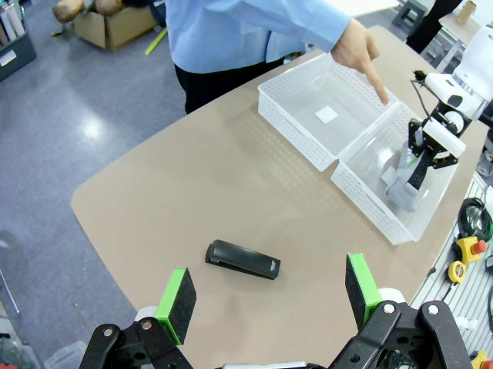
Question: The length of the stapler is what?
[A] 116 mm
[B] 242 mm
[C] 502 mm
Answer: [A] 116 mm

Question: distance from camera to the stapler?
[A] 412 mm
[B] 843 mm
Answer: [A] 412 mm

